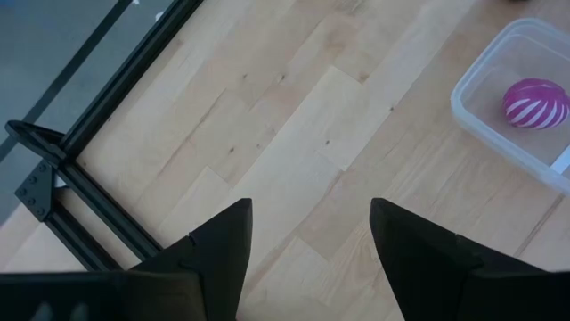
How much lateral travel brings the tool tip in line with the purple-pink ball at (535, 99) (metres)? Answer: 0.223 metres to the right
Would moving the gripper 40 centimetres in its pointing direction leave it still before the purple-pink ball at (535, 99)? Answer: no
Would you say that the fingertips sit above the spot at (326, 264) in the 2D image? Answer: yes
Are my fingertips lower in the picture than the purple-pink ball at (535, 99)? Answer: yes
